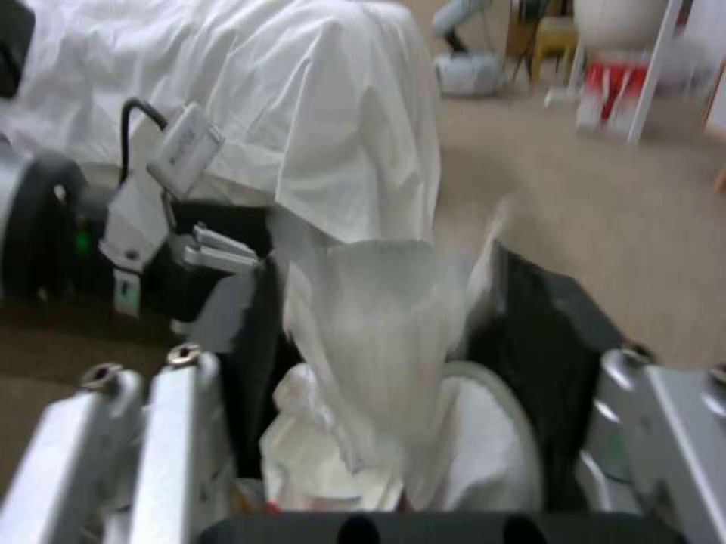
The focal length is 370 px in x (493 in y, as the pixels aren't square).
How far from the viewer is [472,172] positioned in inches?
67.55

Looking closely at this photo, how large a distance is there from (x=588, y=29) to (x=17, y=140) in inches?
119.84

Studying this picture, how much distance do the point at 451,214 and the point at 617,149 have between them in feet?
3.894

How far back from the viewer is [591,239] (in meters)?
1.220

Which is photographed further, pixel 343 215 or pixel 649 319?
pixel 649 319

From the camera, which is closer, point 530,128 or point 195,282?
point 195,282

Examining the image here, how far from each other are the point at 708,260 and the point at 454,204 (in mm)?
787

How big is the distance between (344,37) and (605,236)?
3.728 feet

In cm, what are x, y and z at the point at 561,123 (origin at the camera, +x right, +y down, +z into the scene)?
(127.5, -72.5, 238.4)

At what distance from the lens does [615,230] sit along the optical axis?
4.173 ft

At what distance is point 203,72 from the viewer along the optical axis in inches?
19.46

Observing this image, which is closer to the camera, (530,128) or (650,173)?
(650,173)

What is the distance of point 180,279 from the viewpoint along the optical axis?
0.226 meters

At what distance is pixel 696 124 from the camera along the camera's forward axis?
2.283m

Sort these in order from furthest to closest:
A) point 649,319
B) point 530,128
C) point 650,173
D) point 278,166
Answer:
point 530,128, point 650,173, point 649,319, point 278,166

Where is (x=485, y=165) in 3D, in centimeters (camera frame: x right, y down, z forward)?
(58.3, -39.0, 178.5)

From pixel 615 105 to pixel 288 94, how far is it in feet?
7.505

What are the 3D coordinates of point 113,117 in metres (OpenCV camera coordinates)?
(-0.360, -0.167, 0.525)

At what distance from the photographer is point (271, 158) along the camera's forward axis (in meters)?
0.459

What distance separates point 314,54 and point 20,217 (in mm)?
342

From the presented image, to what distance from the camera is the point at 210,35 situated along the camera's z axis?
489mm

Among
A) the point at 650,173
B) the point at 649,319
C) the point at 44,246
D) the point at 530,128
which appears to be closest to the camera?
the point at 44,246

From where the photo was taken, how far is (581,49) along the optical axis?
2972 millimetres
